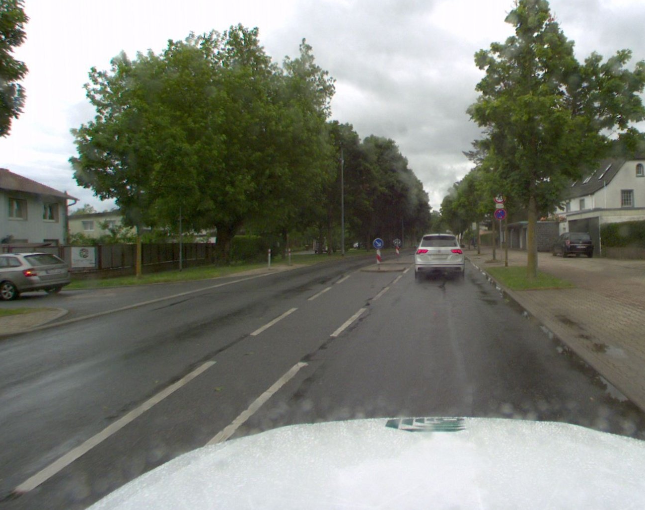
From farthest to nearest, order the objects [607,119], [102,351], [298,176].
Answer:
[298,176] → [607,119] → [102,351]

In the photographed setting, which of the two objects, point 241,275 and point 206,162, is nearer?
point 241,275

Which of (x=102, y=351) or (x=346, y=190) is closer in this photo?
(x=102, y=351)

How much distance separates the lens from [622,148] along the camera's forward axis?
13.7m

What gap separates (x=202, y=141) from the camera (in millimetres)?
26040

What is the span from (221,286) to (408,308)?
7650 mm

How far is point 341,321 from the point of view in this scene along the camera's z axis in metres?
8.69

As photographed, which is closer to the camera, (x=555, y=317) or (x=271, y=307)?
(x=555, y=317)

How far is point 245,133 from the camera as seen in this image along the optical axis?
88.7 ft

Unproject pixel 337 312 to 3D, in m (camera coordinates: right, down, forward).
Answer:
(0.38, 1.11, 9.74)

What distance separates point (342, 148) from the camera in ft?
126

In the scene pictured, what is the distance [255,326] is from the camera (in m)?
8.42

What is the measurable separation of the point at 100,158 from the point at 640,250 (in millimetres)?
23786

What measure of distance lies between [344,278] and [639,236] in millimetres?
14862

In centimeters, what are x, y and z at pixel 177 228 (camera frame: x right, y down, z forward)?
(-831, -167, 3131)

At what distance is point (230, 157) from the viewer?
27514 millimetres

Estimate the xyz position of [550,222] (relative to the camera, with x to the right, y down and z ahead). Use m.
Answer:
(18.77, -2.62, 36.65)

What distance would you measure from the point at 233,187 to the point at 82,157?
8366mm

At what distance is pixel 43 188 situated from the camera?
4381 centimetres

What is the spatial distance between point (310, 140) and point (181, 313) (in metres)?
21.8

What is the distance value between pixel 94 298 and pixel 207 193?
39.7ft

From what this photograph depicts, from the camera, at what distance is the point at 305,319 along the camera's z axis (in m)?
9.07

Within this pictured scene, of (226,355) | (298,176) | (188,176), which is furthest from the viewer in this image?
(298,176)
